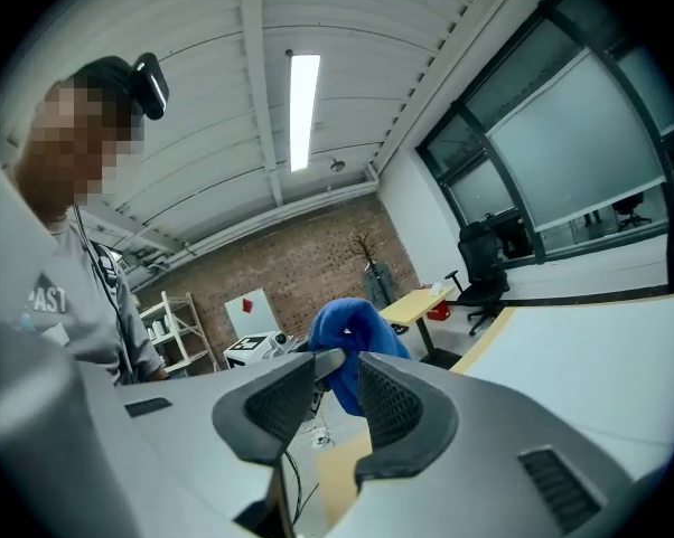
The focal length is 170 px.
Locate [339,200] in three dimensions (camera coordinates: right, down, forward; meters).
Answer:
(0.056, -1.322, 3.154)

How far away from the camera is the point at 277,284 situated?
108.86 inches

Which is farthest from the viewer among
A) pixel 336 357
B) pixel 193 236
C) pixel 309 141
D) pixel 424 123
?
pixel 193 236

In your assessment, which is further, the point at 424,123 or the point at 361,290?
the point at 361,290

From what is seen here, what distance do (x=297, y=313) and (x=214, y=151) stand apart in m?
2.53

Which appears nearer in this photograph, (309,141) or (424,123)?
(309,141)

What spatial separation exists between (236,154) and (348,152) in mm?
1682

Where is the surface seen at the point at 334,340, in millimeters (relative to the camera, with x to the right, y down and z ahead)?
(-3, 84, 189)

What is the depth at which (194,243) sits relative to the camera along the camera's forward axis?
265.9cm

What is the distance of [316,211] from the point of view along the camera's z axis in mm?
3103

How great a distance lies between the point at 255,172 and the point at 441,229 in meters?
2.82

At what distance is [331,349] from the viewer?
0.19m

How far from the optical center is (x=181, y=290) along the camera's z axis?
2.37 metres

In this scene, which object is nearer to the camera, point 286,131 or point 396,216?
point 286,131

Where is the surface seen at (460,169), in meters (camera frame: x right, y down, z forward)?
(1.739, -1.403, 1.890)

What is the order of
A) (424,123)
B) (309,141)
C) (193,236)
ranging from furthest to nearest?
1. (193,236)
2. (424,123)
3. (309,141)

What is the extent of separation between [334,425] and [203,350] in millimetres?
2382

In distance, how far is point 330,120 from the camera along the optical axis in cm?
167.0

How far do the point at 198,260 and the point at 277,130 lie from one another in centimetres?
247.6

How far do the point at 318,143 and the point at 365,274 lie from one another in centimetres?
214.3

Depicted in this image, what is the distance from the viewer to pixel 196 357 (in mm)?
1832

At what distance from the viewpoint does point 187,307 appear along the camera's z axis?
2286 millimetres

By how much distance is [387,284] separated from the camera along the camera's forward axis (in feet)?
9.38
